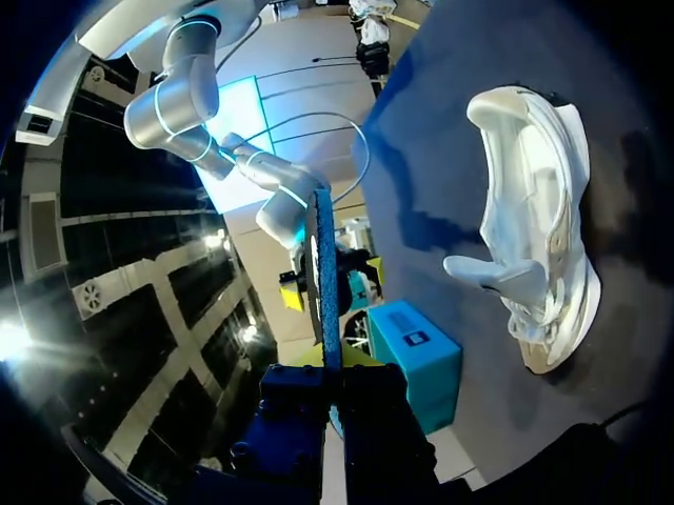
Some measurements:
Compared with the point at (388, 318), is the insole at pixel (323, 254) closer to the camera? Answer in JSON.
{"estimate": true}

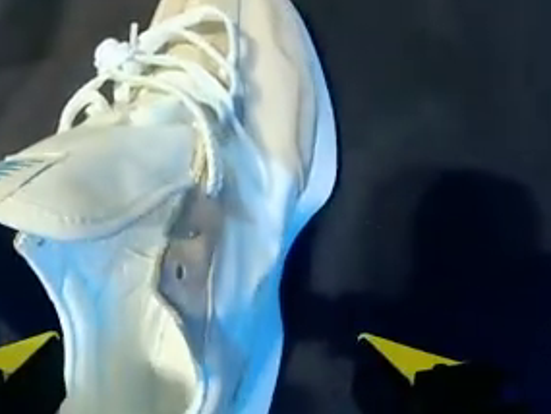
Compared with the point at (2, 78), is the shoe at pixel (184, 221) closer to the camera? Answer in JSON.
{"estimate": true}

